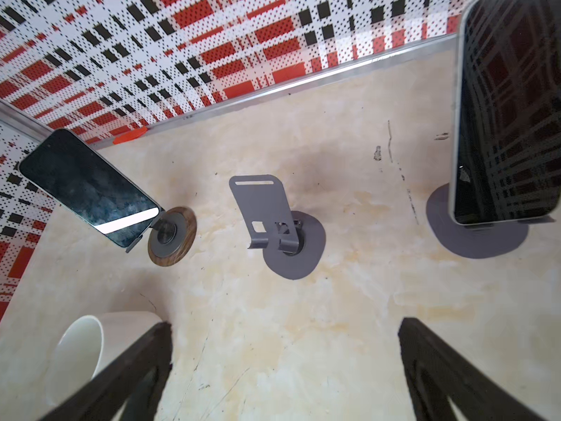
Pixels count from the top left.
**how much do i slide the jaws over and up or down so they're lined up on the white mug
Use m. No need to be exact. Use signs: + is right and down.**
[-0.25, 0.19]

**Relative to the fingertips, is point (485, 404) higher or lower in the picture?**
lower

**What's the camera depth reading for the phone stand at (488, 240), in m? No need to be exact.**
0.23

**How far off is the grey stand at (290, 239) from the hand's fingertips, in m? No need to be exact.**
0.16

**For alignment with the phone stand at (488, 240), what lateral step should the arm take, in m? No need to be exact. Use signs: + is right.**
0.20

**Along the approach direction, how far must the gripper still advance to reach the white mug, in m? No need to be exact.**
0.11

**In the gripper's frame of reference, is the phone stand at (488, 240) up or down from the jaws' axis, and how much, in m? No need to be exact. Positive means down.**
0.04

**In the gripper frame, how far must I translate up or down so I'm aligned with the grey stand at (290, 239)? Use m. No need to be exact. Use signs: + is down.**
0.05

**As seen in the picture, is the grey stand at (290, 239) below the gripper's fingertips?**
no

